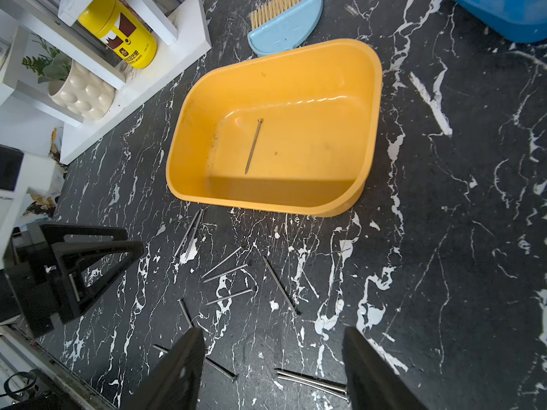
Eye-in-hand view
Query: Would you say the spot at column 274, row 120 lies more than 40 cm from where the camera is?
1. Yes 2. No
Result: 2
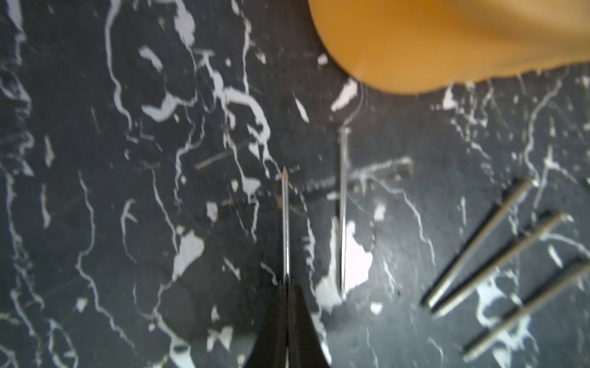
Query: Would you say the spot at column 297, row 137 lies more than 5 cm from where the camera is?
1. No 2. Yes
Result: 2
